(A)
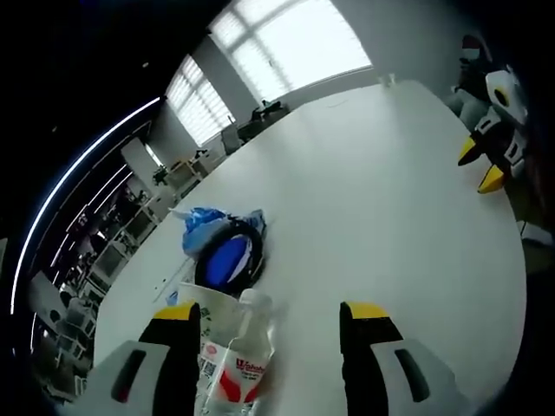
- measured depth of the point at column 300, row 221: 29.2 cm
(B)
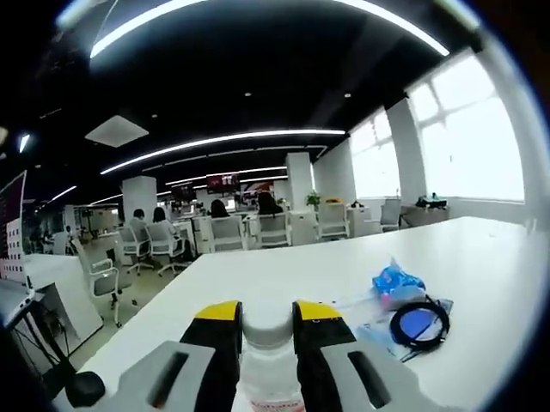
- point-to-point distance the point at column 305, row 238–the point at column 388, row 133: 278.9 cm
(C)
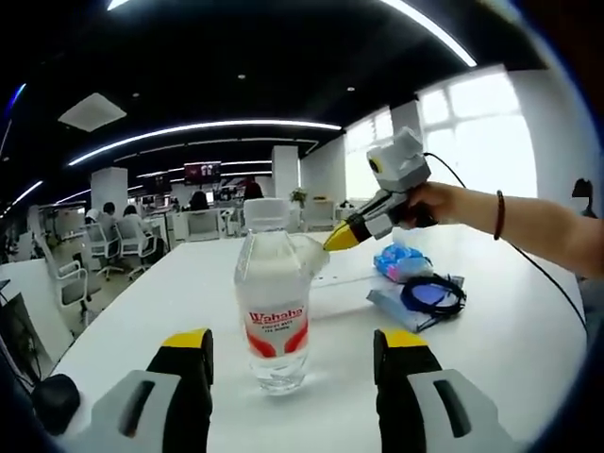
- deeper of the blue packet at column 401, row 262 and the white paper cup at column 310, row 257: the blue packet
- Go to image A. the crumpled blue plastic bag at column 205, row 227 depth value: 32.8 cm
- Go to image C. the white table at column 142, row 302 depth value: 29.8 cm
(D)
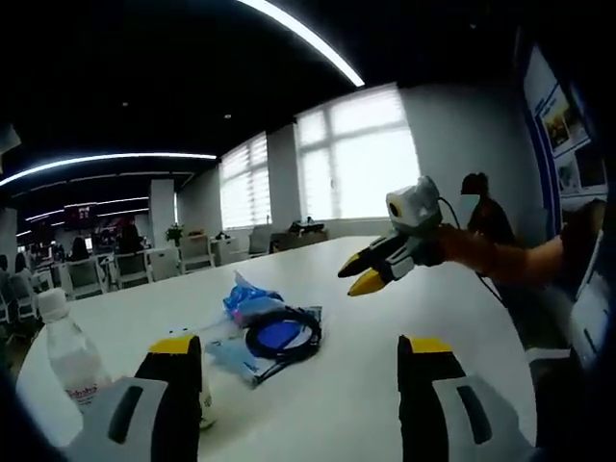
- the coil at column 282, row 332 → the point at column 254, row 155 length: 418.3 cm
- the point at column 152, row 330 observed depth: 33.0 cm
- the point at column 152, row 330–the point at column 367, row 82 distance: 301.1 cm
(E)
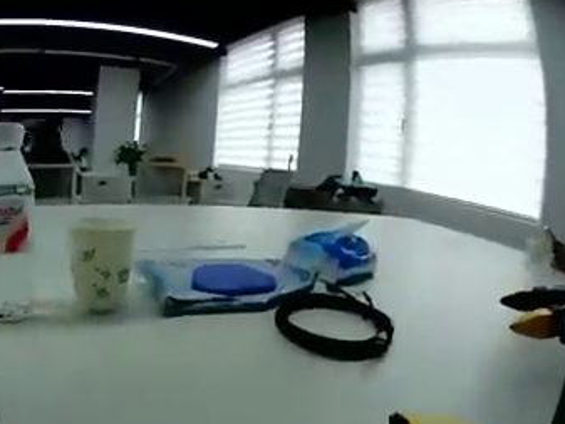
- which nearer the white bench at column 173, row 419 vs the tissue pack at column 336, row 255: the white bench
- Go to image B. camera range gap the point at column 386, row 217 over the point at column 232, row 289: 187.9 cm
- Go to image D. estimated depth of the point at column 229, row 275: 81.9 cm
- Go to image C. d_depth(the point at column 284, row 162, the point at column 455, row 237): 486.2 cm
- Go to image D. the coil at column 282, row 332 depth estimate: 33.7 cm
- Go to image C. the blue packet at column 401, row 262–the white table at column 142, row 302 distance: 53.3 cm
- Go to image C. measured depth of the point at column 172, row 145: 410.2 cm
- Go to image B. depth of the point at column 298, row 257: 76.8 cm
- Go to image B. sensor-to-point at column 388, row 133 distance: 289.3 cm
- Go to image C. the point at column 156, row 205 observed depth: 351.1 cm
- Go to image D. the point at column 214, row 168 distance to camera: 475.3 cm
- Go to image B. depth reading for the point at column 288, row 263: 70.8 cm
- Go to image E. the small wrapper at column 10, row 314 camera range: 25.8 cm
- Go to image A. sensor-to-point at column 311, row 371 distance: 12.3 cm
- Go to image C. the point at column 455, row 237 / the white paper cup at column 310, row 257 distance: 98.4 cm
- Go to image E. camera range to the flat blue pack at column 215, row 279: 42.0 cm
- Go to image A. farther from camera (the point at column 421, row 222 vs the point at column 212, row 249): the point at column 212, row 249
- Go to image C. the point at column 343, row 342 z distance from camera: 23.0 cm
